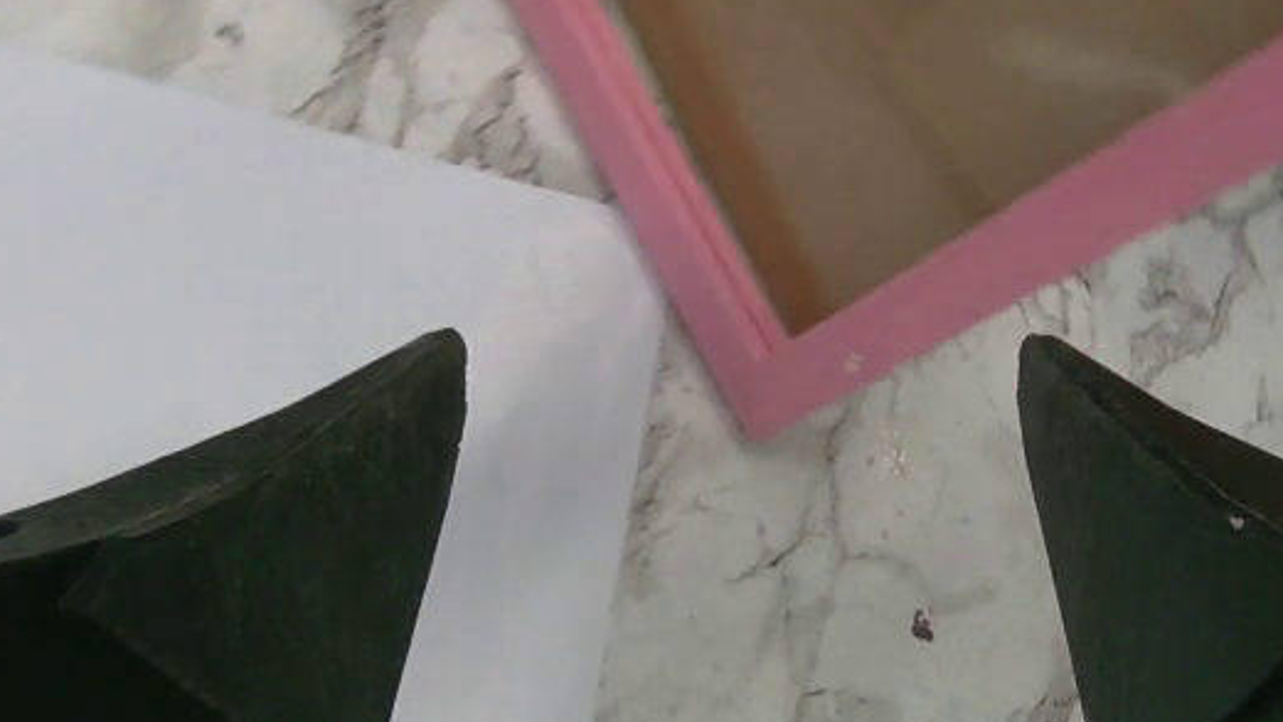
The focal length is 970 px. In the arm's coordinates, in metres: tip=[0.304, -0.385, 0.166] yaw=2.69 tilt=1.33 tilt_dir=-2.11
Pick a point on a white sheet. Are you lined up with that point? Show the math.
White sheet: pixel (198, 259)
Going straight down, the gripper lands at: (578, 511)
Error right in the image ≈ -0.109 m
Error up in the image ≈ 0.058 m
Image right, in the arm's axes = (cos(yaw), sin(yaw)) = (cos(2.69), sin(2.69)) = (-0.900, 0.436)
Image up, in the arm's axes = (-sin(yaw), cos(yaw)) = (-0.436, -0.900)
Move = error right × image right + error up × image up = -0.109 × (-0.900, 0.436) + 0.058 × (-0.436, -0.900) = (0.073, -0.100) m
Target = tip + move = (0.304, -0.385) + (0.073, -0.100) = (0.377, -0.485) m
Distance to move = √(0.073² + (-0.100)²) = 0.124 m
Lined up (within 0.02 m)? 0.124 ≥ 0.02, so no
